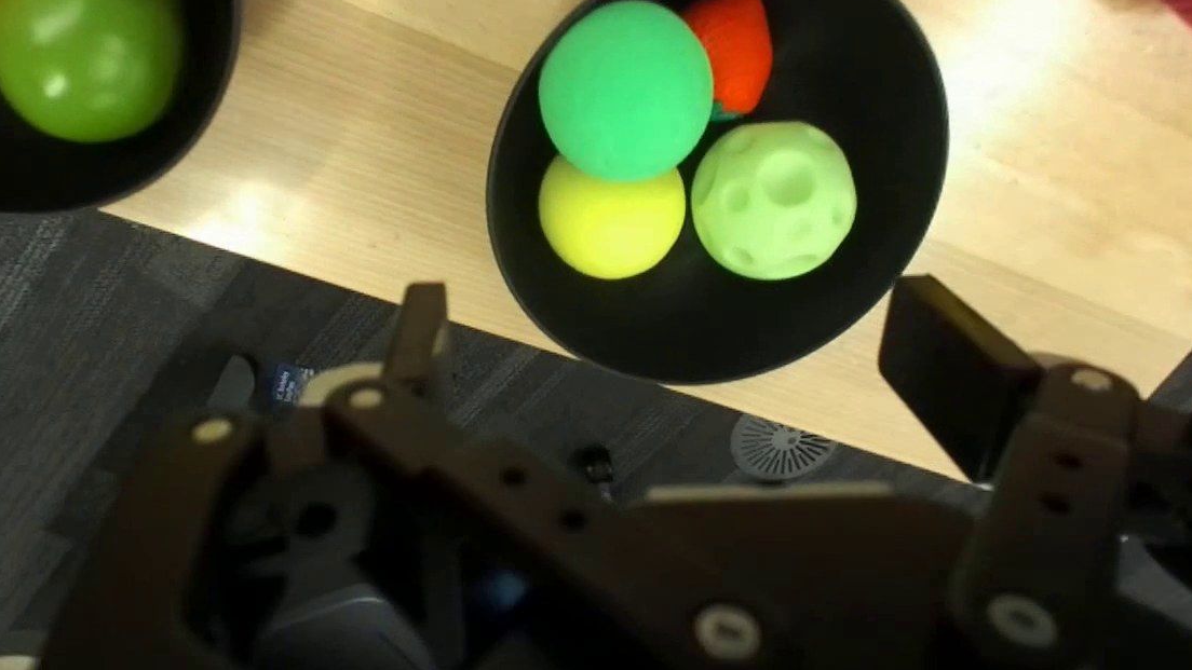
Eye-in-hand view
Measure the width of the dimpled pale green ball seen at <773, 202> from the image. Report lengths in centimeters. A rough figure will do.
My estimate is 6 centimeters.
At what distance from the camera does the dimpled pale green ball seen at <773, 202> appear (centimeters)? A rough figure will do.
30 centimeters, roughly.
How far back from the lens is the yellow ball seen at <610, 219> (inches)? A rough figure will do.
12 inches.
